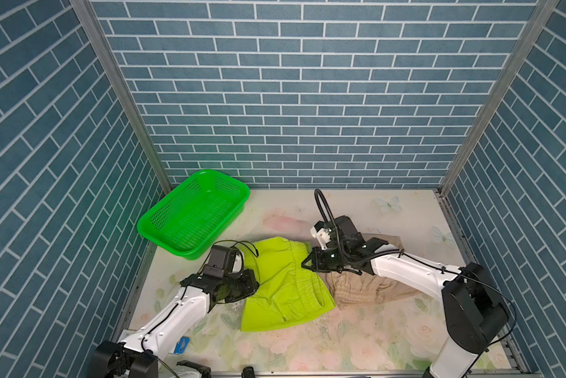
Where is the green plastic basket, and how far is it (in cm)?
(191, 215), 115.8 cm
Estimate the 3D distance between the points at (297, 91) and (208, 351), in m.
0.850
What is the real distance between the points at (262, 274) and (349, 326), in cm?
30.8
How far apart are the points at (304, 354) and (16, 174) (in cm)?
79.7
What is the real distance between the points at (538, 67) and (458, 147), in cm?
35.4
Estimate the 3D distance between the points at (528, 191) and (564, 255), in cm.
20.7
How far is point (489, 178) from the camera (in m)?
0.998
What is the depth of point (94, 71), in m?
0.830
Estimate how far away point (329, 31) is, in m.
0.812
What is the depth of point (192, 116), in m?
1.024
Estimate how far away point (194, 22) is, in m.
0.802
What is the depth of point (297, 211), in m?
1.177
